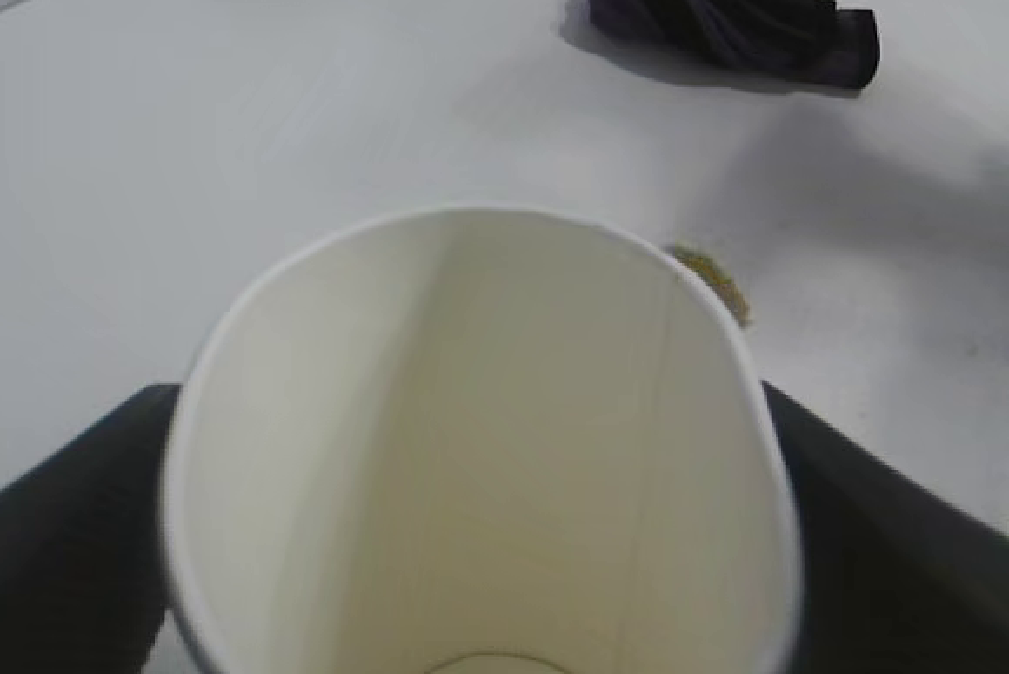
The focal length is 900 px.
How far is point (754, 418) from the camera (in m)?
0.107
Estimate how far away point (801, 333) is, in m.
0.319
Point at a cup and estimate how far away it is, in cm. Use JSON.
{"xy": [474, 446], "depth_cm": 14.6}
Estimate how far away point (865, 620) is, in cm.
8.3
